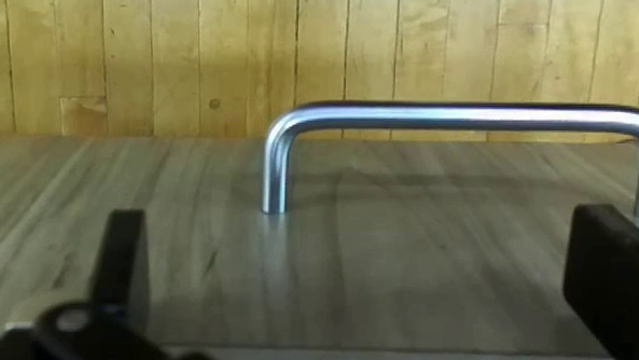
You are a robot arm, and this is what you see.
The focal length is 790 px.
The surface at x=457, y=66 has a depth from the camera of 36 in.
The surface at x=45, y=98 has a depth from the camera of 34 in.
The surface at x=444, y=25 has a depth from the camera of 35 in.
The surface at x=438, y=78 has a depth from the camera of 36 in.
